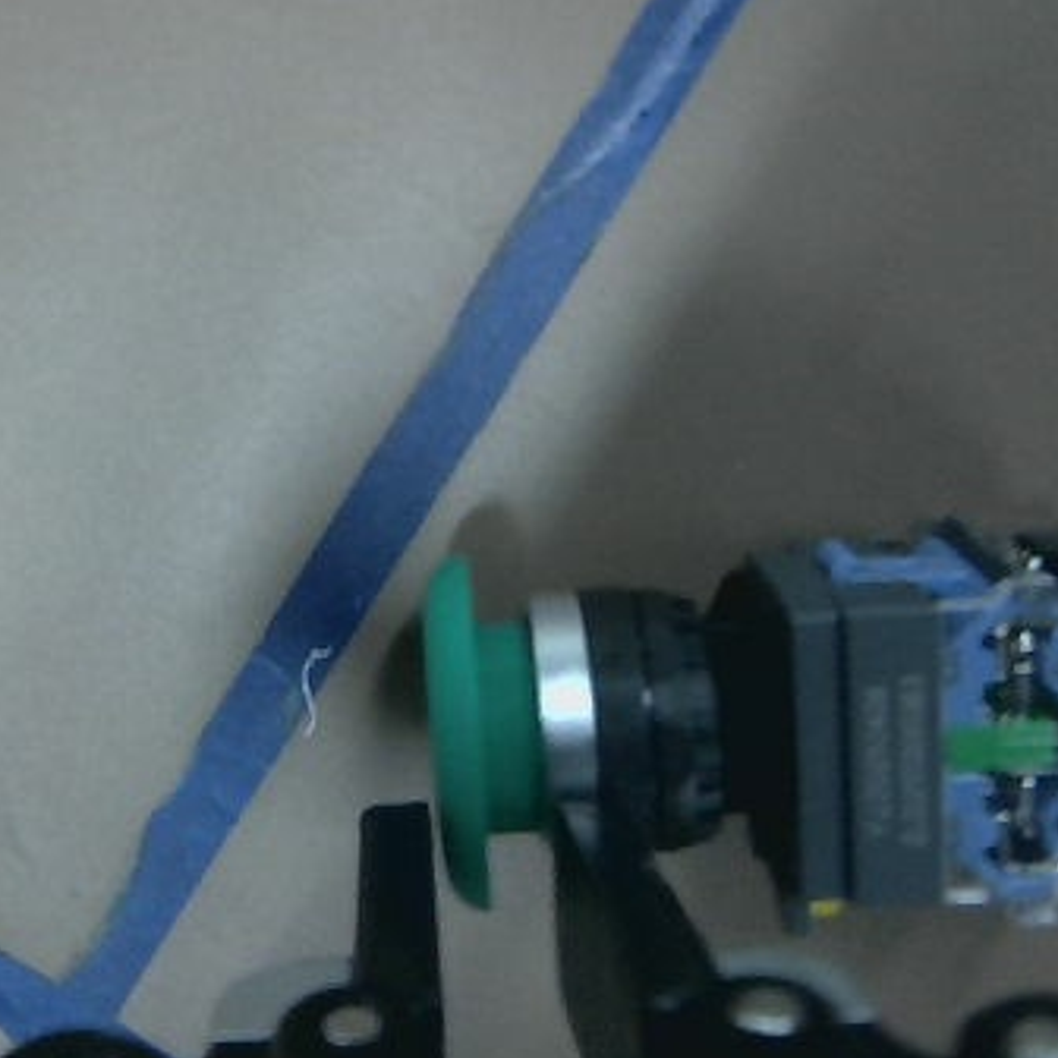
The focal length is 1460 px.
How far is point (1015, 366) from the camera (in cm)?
22.4
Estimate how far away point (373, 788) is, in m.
0.235
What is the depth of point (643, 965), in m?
0.123
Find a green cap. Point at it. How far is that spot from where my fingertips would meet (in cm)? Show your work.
Where the fingertips would meet: pixel (499, 897), depth ≈ 16.0 cm
Green cap: pixel (480, 665), depth ≈ 17.9 cm
Forward = object depth − fingertip depth = 17.9 − 16.0 = 1.9 cm
Right of the fingertips ≈ -0.1 cm
Down from the fingertips ≈ -2.2 cm
Distance = √(forward² + right² + down²) = √(1.9² + (-0.1)² + (-2.2)²) = 2.9 cm
